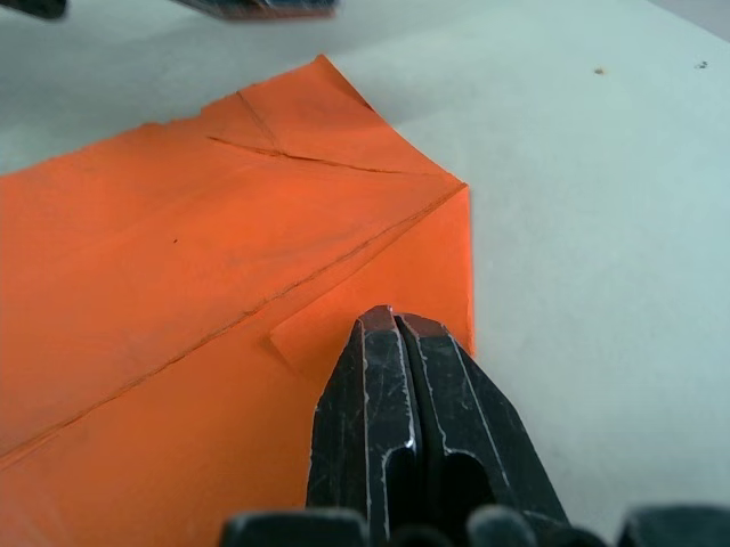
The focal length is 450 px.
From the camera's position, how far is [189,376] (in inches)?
3.94

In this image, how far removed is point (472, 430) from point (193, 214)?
0.098 metres

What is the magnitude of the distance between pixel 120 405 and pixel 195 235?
1.85 inches

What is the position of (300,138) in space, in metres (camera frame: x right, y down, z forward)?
(-0.020, -0.043, 0.142)

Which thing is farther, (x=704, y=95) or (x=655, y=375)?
(x=704, y=95)

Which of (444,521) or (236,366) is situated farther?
(236,366)

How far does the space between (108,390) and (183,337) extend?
0.019 meters

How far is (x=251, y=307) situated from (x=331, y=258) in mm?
24

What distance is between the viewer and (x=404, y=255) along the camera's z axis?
0.117 m

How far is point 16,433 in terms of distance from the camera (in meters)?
0.092

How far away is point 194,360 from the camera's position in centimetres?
10.2

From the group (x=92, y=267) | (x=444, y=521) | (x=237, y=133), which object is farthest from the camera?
(x=237, y=133)

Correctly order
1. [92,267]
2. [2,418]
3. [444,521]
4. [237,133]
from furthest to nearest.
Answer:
1. [237,133]
2. [92,267]
3. [2,418]
4. [444,521]

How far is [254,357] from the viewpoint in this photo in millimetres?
103

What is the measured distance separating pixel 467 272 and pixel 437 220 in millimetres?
18

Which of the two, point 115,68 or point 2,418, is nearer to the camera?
point 2,418

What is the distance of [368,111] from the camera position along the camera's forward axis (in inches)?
5.89

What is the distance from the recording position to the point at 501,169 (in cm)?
13.4

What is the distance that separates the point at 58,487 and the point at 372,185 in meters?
0.103

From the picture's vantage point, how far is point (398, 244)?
118mm

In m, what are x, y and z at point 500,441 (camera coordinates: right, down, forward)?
(0.019, 0.023, 0.061)

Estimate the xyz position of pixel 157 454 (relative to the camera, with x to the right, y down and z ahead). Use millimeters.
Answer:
(-43, 38, 91)

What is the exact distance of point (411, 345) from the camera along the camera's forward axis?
0.248ft
